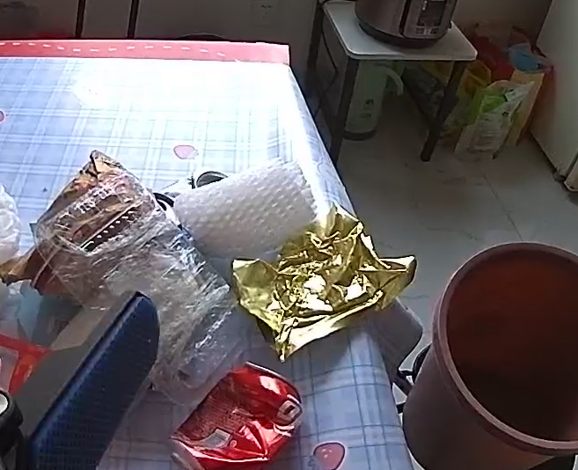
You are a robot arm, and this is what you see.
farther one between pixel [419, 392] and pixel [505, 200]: pixel [505, 200]
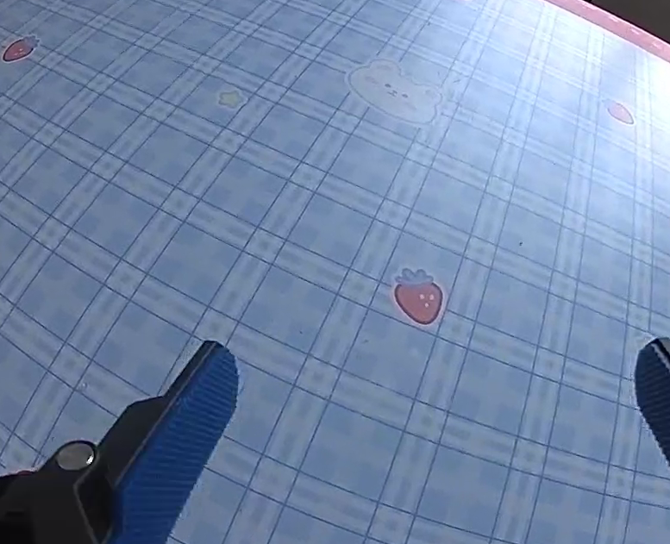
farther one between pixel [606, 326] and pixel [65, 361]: pixel [606, 326]
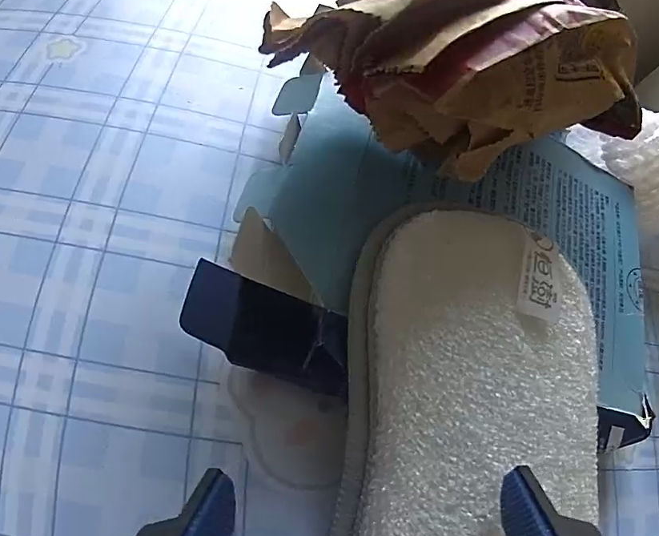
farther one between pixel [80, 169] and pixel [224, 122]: pixel [224, 122]
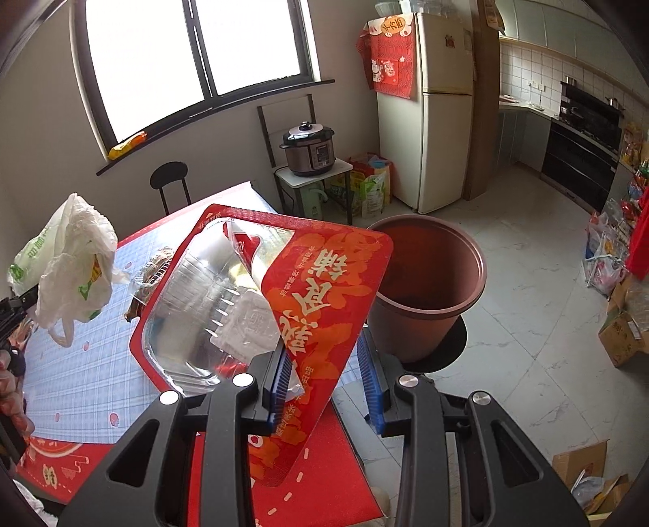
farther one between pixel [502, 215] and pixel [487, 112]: pixel [502, 215]
